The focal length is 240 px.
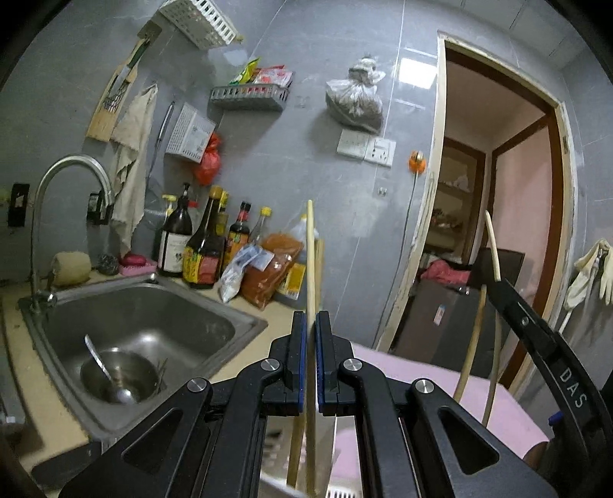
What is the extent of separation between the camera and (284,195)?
70.0 cm

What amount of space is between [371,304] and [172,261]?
0.579 meters

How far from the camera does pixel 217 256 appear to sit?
0.569 m

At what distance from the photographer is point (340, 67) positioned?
2.048ft

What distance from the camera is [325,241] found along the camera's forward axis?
686mm

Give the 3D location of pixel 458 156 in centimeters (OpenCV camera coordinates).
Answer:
(135.8, -92.7, 166.1)

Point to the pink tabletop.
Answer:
[510,406]

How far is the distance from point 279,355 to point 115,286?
1.734ft

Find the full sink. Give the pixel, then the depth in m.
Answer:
[153, 326], 0.479 m

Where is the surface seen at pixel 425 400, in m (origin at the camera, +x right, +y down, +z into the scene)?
(0.036, 0.044, 0.056)

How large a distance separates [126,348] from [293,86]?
3.035 feet

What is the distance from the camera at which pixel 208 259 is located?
546mm

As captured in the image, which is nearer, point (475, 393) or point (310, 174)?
point (475, 393)

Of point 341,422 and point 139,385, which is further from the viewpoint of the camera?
point 139,385

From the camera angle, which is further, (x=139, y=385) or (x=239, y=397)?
(x=139, y=385)

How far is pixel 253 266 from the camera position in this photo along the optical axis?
589mm

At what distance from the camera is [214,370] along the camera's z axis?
28.4 cm

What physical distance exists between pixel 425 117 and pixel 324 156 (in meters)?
0.373

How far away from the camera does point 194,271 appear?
0.534m
